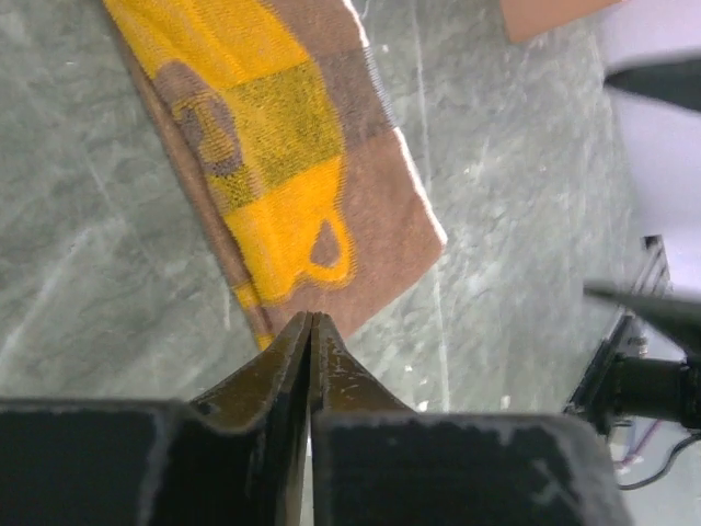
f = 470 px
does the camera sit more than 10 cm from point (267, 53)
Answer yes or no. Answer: Yes.
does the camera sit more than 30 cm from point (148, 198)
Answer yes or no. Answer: No.
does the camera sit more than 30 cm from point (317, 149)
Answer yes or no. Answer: No.
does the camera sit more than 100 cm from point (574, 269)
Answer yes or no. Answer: No.
